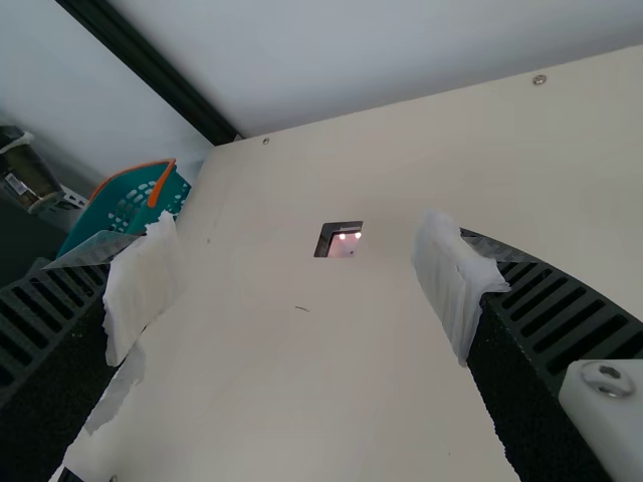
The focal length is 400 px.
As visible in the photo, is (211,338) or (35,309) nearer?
(35,309)

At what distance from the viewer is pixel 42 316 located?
74 millimetres

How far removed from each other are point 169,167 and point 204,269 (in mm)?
266

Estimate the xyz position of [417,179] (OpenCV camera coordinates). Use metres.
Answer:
(0.117, -0.075, 0.484)

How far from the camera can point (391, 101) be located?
2.104 ft

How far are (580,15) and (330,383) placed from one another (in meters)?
0.499

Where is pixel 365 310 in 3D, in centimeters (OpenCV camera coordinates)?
(4.7, 7.8, 43.6)

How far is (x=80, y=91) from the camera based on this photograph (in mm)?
859

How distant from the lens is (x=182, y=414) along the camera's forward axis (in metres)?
0.511

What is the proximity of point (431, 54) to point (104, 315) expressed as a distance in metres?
0.572

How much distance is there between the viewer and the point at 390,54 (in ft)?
1.854

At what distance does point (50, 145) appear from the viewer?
1.137 m

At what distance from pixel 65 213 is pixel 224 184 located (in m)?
0.855

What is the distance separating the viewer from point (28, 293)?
7.5 cm

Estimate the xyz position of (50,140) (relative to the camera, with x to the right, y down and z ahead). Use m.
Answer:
(-0.773, -0.286, 1.110)

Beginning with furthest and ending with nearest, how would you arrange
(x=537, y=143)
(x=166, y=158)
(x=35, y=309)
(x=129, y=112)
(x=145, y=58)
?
(x=166, y=158)
(x=129, y=112)
(x=145, y=58)
(x=537, y=143)
(x=35, y=309)

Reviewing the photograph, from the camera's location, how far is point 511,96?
1.526ft

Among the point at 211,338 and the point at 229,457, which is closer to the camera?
the point at 229,457

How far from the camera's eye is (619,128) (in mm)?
377

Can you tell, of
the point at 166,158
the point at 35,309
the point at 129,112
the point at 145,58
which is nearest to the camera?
the point at 35,309

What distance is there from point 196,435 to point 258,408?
0.099 meters

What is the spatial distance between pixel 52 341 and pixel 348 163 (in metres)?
0.522

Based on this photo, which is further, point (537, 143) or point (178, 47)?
point (178, 47)
